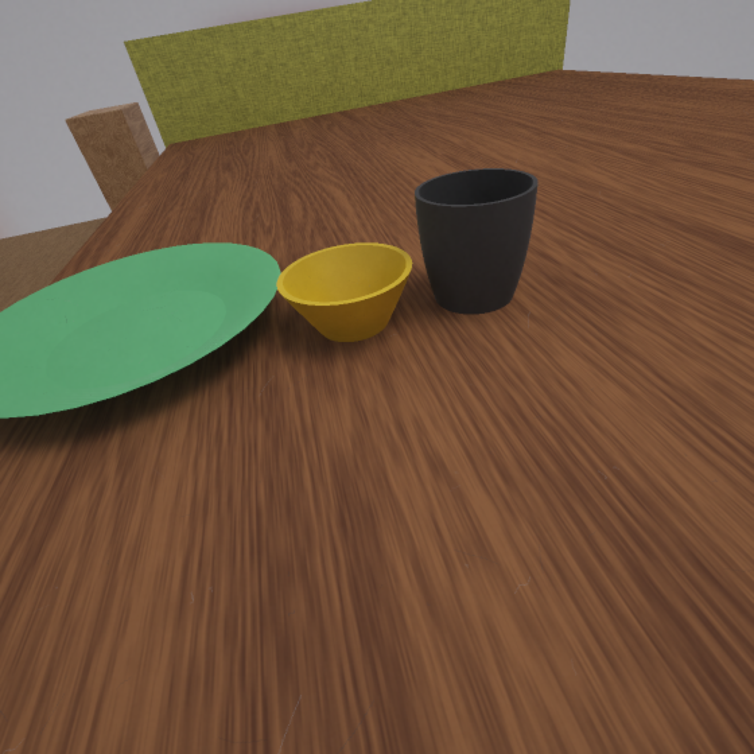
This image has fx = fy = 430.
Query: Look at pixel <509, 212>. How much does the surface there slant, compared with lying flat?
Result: 89 degrees
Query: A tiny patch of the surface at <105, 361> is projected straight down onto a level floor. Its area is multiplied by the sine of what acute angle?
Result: 90 degrees
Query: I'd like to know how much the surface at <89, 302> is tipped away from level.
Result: 25 degrees
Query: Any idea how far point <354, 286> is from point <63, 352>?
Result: 200 mm
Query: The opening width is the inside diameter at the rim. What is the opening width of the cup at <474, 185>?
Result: 62 mm
